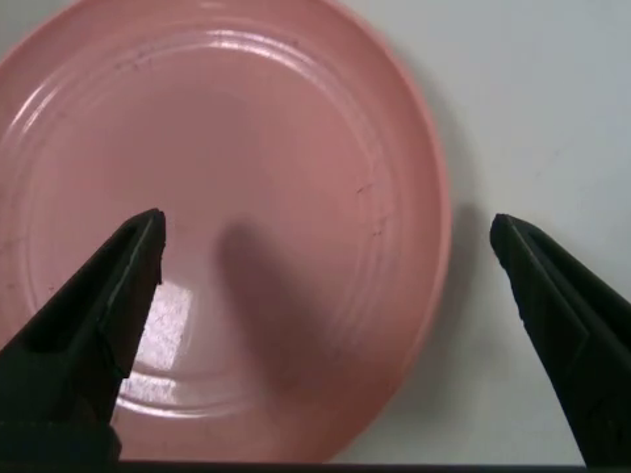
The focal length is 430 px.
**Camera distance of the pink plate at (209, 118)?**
18.1 cm

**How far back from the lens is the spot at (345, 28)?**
16.7 cm

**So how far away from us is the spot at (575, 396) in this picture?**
8.9 cm

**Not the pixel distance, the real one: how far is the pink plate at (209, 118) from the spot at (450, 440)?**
15.4 cm

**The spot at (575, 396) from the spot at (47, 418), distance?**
9.6 cm

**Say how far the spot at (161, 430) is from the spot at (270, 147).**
11.6 cm

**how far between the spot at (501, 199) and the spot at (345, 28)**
8.9 cm

